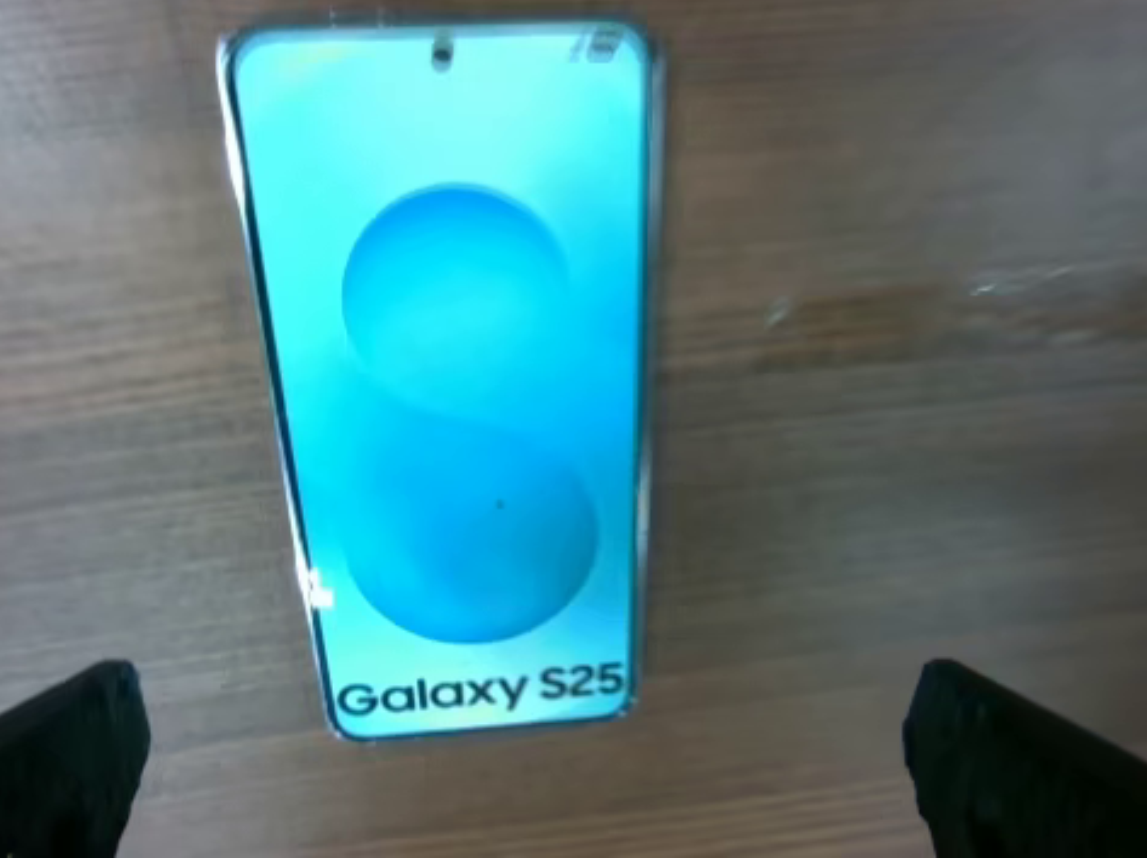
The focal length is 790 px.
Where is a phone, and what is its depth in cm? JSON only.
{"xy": [442, 144], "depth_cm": 12.9}
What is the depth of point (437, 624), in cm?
16.5
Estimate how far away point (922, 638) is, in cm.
19.4
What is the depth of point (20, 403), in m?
0.14
